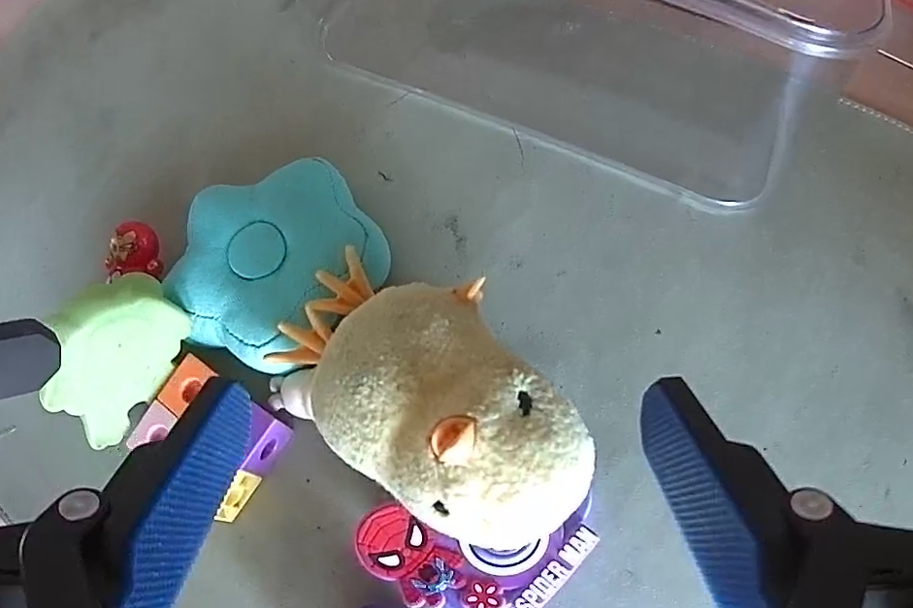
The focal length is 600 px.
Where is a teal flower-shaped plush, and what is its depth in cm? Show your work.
Pixel: (260, 245)
Edges: (192, 324), (348, 187)
Size in pixels = √((348 - 192)² + (324 - 187)²) = 208 px
Real size ≈ 7.2 cm
Depth = focal length × real size / size in pixels = 600 × 7.2 / 208 = 20.8 cm
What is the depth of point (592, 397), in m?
0.18
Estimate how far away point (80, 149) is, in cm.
26.3
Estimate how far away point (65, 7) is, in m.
0.34
